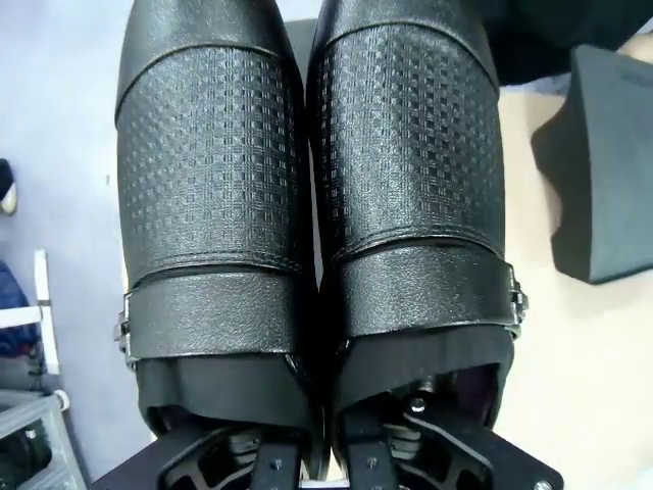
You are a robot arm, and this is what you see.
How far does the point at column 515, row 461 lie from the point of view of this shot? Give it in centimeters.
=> Close to 7.5 cm.
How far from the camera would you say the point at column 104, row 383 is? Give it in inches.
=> Looks like 47.4 in.
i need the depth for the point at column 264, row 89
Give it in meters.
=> 0.110 m or so.
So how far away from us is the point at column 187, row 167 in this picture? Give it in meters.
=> Somewhere near 0.101 m.
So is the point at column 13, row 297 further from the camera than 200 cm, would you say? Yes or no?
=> no
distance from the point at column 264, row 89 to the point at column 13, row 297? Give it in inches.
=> approx 64.3 in
